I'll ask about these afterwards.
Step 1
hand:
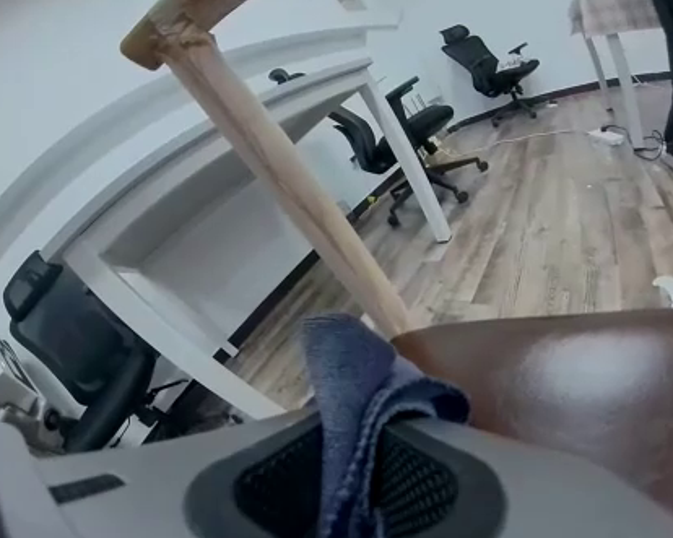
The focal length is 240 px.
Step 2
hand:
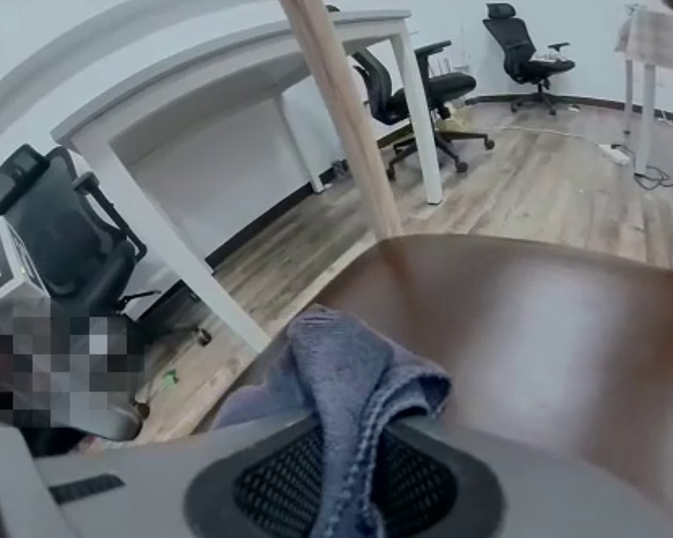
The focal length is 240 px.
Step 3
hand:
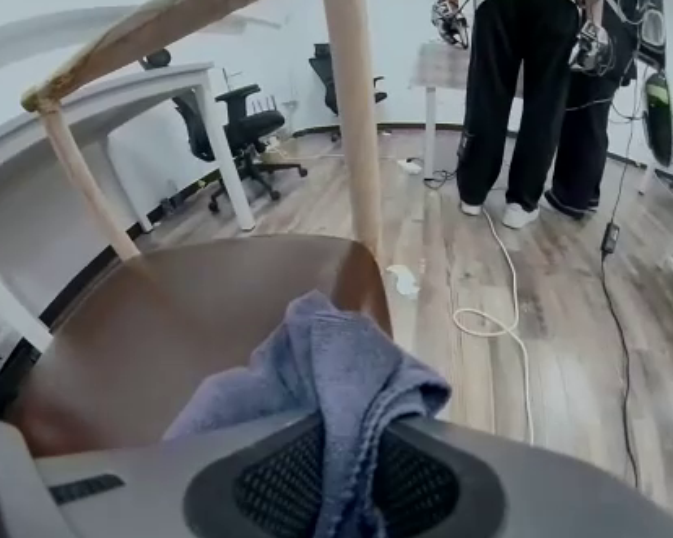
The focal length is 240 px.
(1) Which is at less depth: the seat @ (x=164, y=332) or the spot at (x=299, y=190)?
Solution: the seat @ (x=164, y=332)
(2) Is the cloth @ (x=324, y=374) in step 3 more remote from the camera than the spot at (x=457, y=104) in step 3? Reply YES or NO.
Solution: NO
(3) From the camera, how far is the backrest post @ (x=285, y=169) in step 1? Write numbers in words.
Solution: twelve centimetres
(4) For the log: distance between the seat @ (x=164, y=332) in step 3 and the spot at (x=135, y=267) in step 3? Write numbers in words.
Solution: sixteen centimetres
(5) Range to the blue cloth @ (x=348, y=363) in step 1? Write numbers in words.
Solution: nine centimetres
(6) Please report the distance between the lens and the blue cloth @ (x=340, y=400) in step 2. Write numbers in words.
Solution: eight centimetres
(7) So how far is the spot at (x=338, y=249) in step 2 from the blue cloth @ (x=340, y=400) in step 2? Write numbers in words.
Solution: ninety-six centimetres
